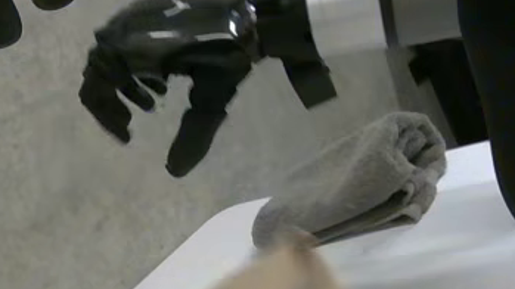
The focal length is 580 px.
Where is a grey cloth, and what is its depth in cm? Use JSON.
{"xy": [374, 182], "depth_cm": 59.1}
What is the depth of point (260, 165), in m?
1.149
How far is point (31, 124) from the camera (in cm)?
79.3
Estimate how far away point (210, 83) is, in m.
0.374
